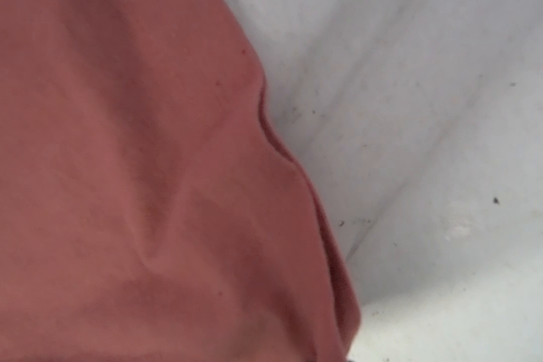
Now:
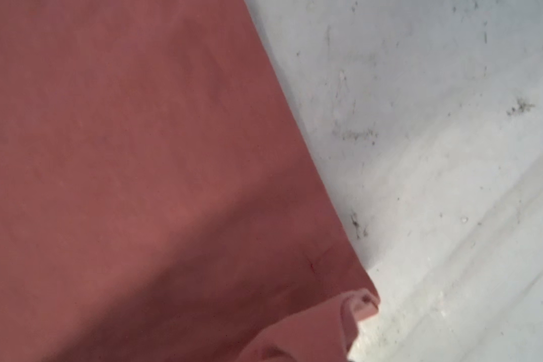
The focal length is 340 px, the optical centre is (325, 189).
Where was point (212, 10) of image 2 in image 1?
out of view
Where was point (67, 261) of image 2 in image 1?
out of view
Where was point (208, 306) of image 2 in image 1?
out of view
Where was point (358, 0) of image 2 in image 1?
out of view
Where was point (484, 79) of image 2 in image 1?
out of view
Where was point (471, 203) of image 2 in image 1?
out of view
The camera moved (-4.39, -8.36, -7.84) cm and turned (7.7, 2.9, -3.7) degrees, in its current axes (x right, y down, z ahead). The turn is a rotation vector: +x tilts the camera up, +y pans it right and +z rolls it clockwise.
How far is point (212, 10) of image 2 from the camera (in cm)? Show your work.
Match in image 1: out of view, so can't triangulate
Estimated depth: about 15.7 cm
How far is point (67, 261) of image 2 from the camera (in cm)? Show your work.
Match in image 1: out of view, so can't triangulate
Estimated depth: about 16.5 cm
